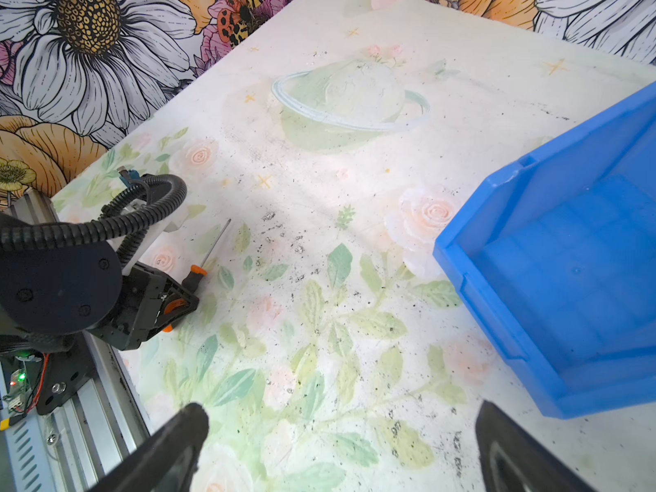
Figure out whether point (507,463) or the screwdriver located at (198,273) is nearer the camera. Point (507,463).
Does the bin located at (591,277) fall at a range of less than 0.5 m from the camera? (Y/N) Y.
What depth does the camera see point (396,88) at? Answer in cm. Around 41.0 cm.
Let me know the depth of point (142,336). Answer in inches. Around 9.9 in.
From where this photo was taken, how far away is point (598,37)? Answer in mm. Around 363 mm.
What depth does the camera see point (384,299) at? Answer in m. Around 0.288 m.
